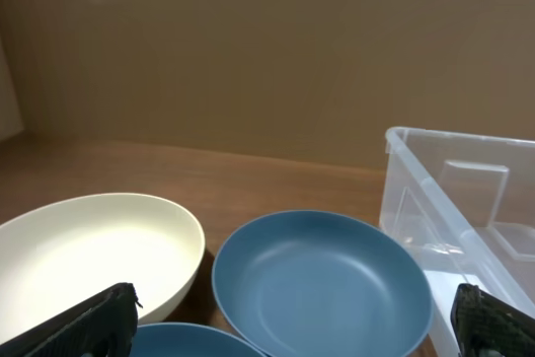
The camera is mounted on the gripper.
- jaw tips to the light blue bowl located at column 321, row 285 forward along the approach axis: 19.6 cm
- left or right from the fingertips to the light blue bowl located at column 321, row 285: right
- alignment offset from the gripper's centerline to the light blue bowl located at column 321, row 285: right by 2.6 cm, down by 17.9 cm
